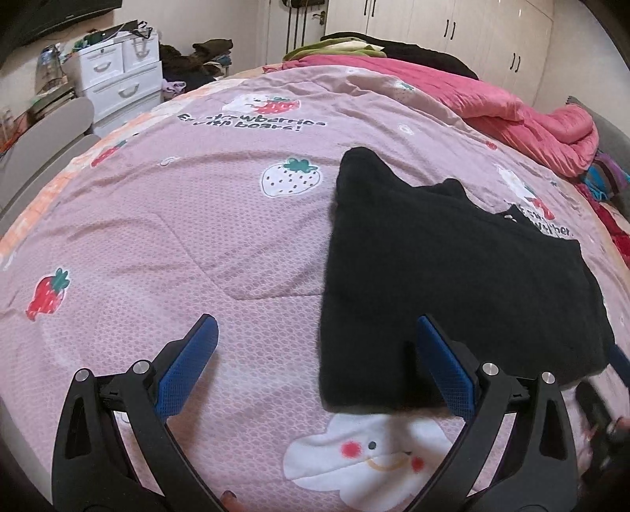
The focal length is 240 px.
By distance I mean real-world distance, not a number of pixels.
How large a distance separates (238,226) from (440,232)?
17.1 centimetres

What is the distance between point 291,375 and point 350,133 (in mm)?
332

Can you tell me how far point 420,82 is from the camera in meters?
0.561

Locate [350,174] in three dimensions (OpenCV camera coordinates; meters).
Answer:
(0.031, -0.067, 0.205)

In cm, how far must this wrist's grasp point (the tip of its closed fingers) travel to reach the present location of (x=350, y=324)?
2.2

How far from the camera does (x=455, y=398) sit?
0.212ft

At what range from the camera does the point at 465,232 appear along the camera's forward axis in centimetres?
19.9

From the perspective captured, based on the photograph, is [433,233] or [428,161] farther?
[428,161]

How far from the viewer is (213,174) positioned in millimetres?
231

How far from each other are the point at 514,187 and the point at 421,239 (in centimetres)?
37.6

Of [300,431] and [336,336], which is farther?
[336,336]

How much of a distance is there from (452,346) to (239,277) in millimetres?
134

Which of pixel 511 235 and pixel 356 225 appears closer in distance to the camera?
pixel 356 225

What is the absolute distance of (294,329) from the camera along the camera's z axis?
0.463 feet

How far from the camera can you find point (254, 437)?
0.302ft

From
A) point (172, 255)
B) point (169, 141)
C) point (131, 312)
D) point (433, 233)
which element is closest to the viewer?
point (131, 312)

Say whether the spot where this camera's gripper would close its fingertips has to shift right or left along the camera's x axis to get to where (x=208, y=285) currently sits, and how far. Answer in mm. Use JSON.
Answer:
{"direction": "left", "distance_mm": 71}

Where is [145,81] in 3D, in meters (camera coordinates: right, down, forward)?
(-0.937, -0.935, 0.840)

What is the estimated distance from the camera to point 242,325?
13.7 cm

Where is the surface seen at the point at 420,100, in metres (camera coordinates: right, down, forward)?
(0.273, -0.387, 0.494)

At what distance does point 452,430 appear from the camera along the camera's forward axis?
9.7 cm

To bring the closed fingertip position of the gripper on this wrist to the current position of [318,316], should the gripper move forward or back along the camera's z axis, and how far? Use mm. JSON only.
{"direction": "forward", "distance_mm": 20}

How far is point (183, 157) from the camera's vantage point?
0.247 meters

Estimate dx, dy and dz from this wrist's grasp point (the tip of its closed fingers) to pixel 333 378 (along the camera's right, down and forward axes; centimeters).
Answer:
(1.0, 3.2, -1.7)

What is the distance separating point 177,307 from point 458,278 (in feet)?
0.652

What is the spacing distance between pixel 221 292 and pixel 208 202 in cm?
9.6

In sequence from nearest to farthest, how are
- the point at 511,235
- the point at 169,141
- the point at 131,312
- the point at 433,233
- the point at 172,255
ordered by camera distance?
the point at 131,312
the point at 172,255
the point at 433,233
the point at 511,235
the point at 169,141
